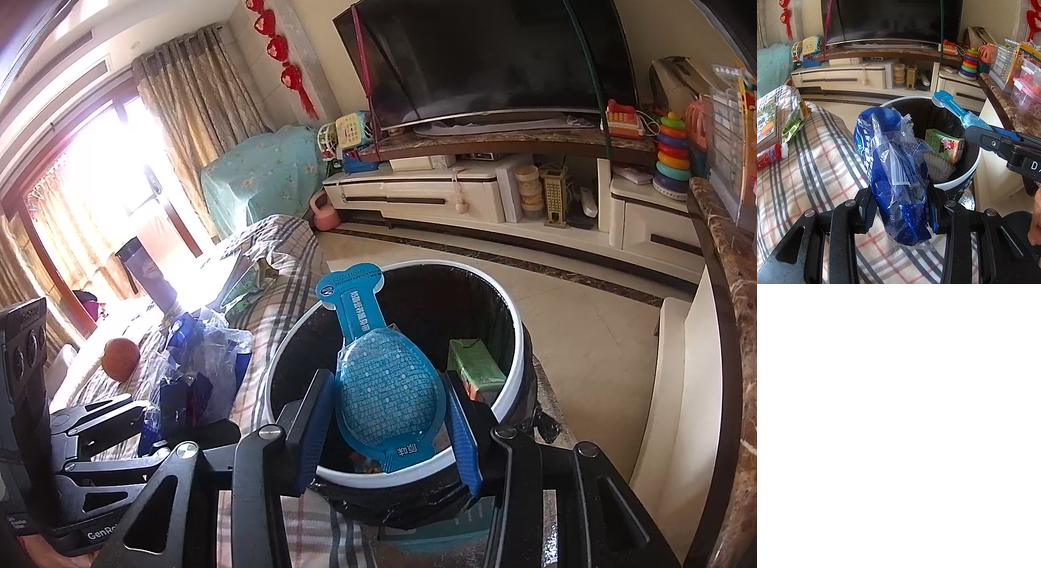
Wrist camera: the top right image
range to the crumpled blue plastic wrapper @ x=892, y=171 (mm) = 80
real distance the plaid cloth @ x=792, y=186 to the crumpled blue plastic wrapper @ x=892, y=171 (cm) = 20.1
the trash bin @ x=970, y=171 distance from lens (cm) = 17.0
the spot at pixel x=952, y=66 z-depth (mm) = 927
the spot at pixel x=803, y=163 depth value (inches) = 7.8
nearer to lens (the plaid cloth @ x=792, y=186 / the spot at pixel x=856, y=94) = plaid cloth @ x=792, y=186
